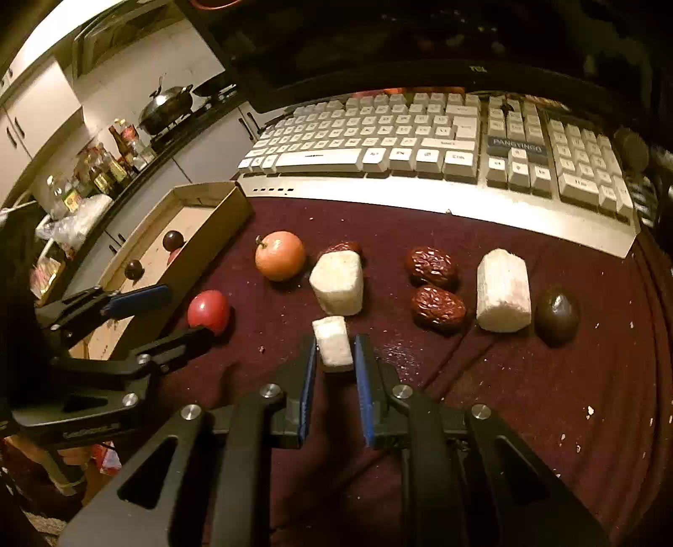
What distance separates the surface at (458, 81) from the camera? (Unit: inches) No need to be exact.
7
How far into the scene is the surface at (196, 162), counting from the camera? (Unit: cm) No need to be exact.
83
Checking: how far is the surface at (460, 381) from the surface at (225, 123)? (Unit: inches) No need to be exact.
45
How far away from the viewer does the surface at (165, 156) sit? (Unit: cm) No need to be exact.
72
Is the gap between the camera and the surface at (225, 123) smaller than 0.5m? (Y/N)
N
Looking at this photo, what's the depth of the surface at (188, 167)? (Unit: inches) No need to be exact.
32
